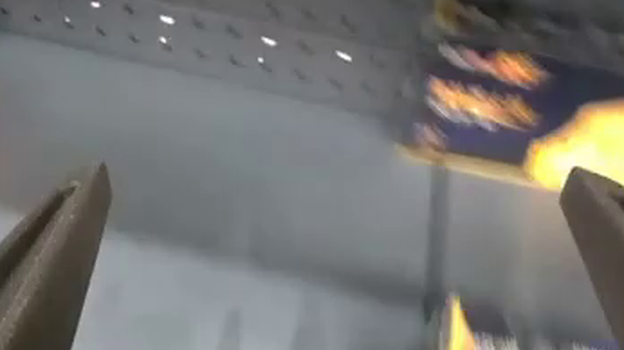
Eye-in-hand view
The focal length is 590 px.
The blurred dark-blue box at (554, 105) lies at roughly 0.385 metres from the camera.
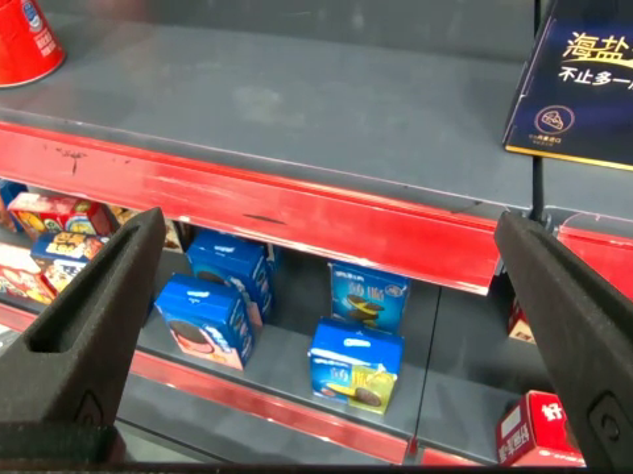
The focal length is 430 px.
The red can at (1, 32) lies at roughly 0.288 metres from the camera.
